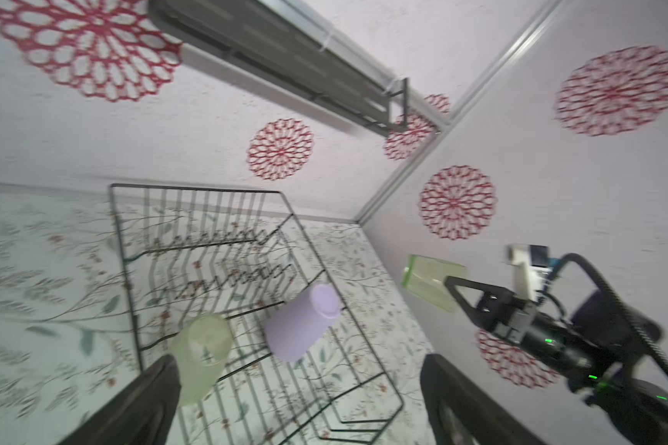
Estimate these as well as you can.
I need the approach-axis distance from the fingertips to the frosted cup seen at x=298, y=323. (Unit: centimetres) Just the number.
24
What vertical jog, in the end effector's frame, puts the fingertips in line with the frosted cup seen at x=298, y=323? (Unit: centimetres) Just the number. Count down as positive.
23
